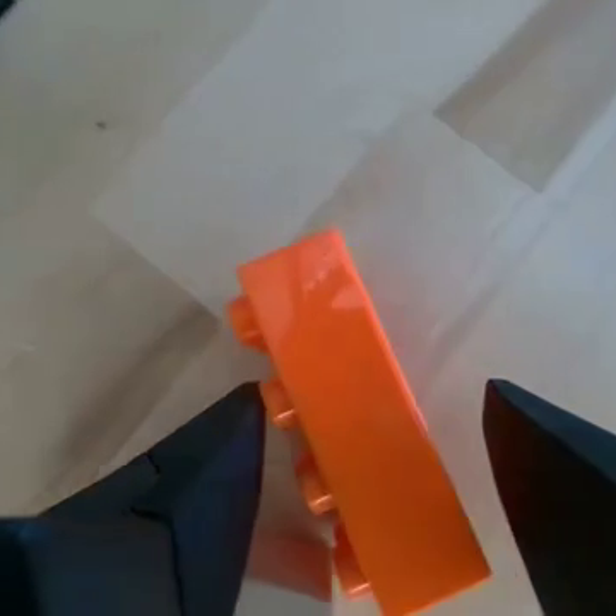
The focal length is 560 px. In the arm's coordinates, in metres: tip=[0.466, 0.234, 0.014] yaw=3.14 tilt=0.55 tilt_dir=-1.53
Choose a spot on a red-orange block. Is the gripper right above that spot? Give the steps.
Red-orange block: pixel (358, 447)
Going straight down, the gripper lands at: (380, 403)
Gap right in the image ≈ -0.005 m
Gap up in the image ≈ -0.007 m
Image right, in the arm's axes = (cos(yaw), sin(yaw)) = (cos(3.14), sin(3.14)) = (-1.000, 0.002)
Image up, in the arm's axes = (-sin(yaw), cos(yaw)) = (-0.002, -1.000)
Move = gap right × image right + gap up × image up = -0.005 × (-1.000, 0.002) + (-0.007) × (-0.002, -1.000) = (0.005, 0.007) m
Goal = tip + move = (0.466, 0.234) + (0.005, 0.007) = (0.471, 0.241) m
Length of the move = √(0.005² + 0.007²) = 0.009 m
Lined up (within 0.02 m)? 0.009 < 0.02, so yes
